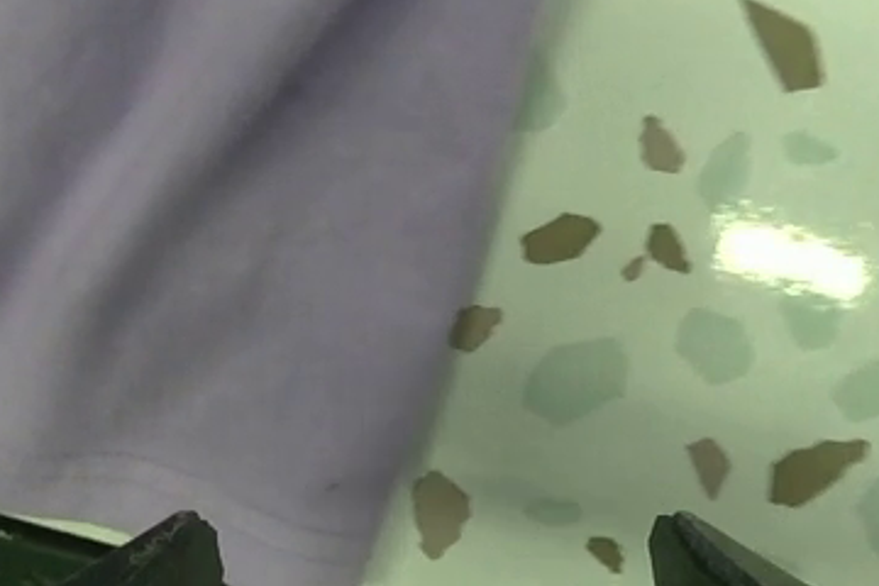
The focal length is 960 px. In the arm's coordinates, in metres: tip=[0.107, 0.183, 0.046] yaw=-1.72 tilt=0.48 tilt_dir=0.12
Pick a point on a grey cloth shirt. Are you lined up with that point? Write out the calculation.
Grey cloth shirt: at (72, 147)
Going straight down, the gripper lands at: (465, 423)
Offset right in the image ≈ -0.068 m
Offset up in the image ≈ 0.054 m
Image right, in the arm's axes = (cos(yaw), sin(yaw)) = (cos(-1.72), sin(-1.72)) = (-0.149, -0.989)
Image up, in the arm's axes = (-sin(yaw), cos(yaw)) = (0.989, -0.149)
Move = offset right · image right + offset up · image up = -0.068 · (-0.149, -0.989) + 0.054 · (0.989, -0.149) = (0.064, 0.059) m
New position = tip + move = (0.107, 0.183) + (0.064, 0.059) = (0.171, 0.242) m
Length of the move = √(0.064² + 0.059²) = 0.087 m
Lined up (within 0.02 m)? 0.087 ≥ 0.02, so no
